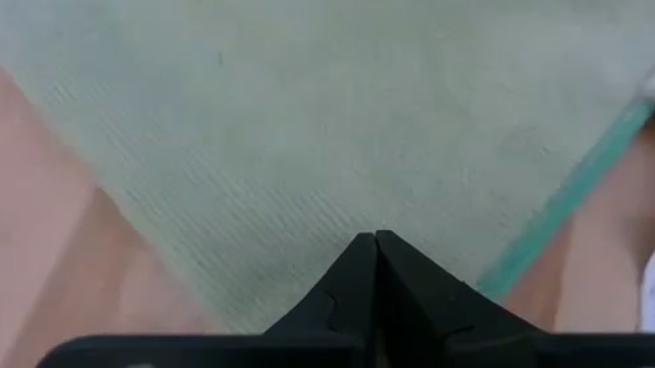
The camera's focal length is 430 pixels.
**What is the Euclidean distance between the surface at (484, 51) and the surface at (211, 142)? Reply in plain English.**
Straight-line distance, the surface at (484, 51) to the surface at (211, 142): 9.0 centimetres.

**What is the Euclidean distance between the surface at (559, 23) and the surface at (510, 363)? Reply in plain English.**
Straight-line distance, the surface at (559, 23) to the surface at (510, 363): 13.3 centimetres.

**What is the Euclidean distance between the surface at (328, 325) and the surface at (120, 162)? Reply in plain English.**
Straight-line distance, the surface at (328, 325) to the surface at (120, 162): 9.5 centimetres.

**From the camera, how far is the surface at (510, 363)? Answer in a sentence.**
Judging by eye, the surface at (510, 363) is 4.0 centimetres from the camera.

